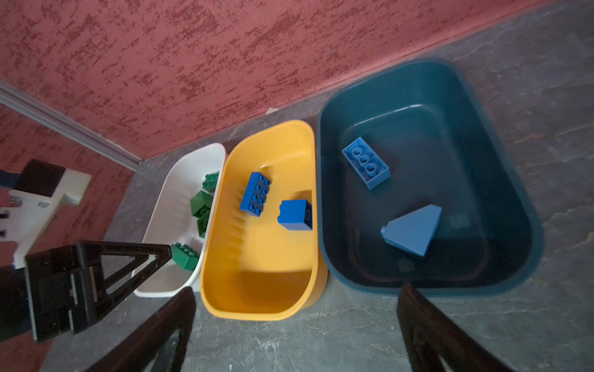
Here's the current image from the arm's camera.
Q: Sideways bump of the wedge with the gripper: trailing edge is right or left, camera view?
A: left
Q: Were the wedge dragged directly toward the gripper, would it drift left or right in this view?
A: left
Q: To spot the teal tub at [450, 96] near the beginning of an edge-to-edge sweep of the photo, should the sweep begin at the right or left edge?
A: right
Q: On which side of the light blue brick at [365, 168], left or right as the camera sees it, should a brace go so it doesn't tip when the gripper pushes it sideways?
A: right
